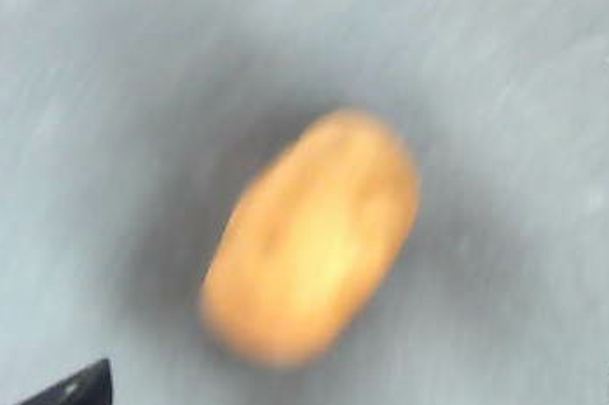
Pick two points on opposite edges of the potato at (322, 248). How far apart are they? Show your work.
Physical span ≈ 6.0 cm
Endpoints: (246, 187), (374, 289)
Span in the image = √((374 - 246)² + (289 - 187)²) = 164 px
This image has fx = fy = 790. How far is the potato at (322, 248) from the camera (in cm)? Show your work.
Depth = focal length × physical span / span in the image = 790 × 6.0 / 164 = 28.9 cm
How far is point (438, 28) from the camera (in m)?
0.358
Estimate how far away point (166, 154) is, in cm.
35.1
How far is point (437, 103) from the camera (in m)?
0.346
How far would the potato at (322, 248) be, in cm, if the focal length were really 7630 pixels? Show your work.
Depth = focal length × physical span / span in the image = 7630 × 6.0 / 164 = 279.1 cm
